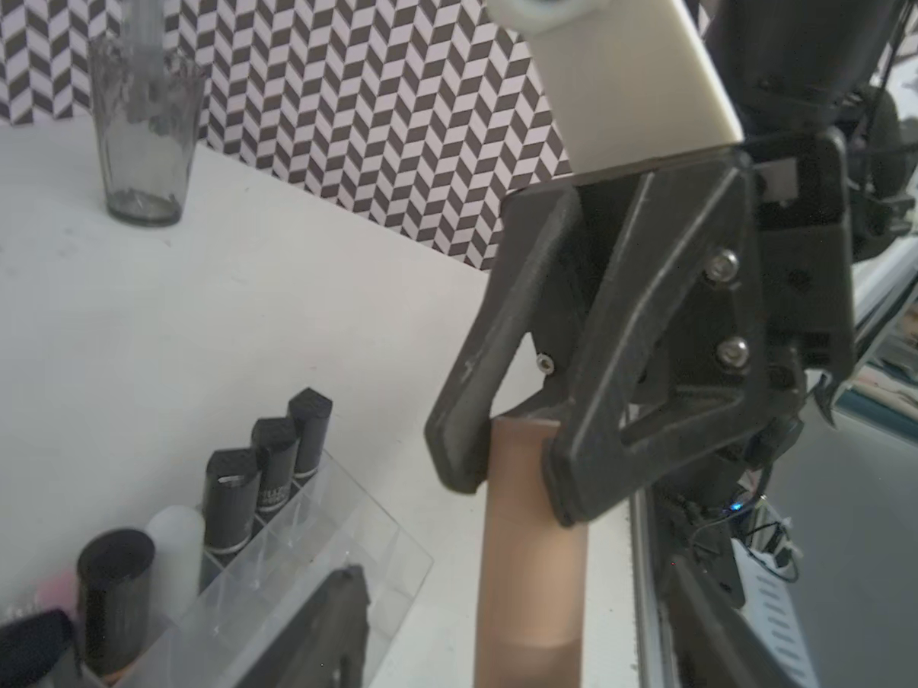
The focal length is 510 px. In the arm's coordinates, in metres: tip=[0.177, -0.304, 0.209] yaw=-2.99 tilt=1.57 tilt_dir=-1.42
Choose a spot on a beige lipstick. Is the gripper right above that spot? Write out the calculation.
Beige lipstick: at (527, 558)
Where the gripper would land: (497, 580)
Gap right in the picture ≈ 0.004 m
Gap up in the picture ≈ 0.001 m
Picture right, in the arm's axes = (cos(yaw), sin(yaw)) = (cos(-2.99), sin(-2.99)) = (-0.989, -0.151)
Picture up, in the arm's axes = (-sin(yaw), cos(yaw)) = (0.151, -0.989)
Move = gap right × picture right + gap up × picture up = 0.004 × (-0.989, -0.151) + 0.001 × (0.151, -0.989) = (-0.004, -0.002) m
Target = tip + move = (0.177, -0.304) + (-0.004, -0.002) = (0.173, -0.306) m
Length of the move = √((-0.004)² + (-0.002)²) = 0.004 m
Lined up (within 0.02 m)? 0.004 < 0.02, so yes
